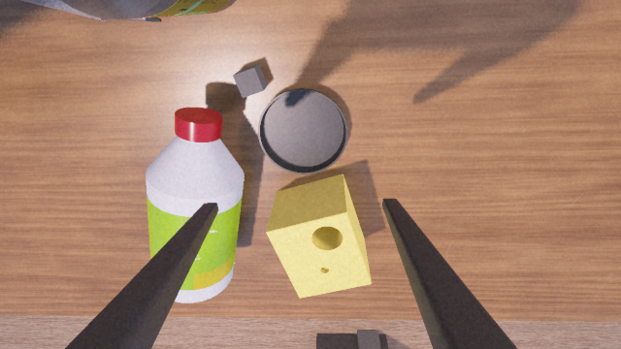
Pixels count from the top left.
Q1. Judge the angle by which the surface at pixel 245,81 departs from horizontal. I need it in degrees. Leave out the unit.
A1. 0

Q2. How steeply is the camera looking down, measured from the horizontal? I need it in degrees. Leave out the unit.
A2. 61

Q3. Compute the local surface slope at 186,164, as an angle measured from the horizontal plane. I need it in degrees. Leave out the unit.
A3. 36

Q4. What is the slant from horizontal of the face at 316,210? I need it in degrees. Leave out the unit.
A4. 90

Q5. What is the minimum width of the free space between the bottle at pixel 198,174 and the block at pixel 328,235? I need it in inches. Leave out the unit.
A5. 1

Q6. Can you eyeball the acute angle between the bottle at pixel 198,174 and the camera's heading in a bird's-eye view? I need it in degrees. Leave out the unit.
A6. 7

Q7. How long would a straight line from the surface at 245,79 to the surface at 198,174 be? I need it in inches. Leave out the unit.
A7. 3

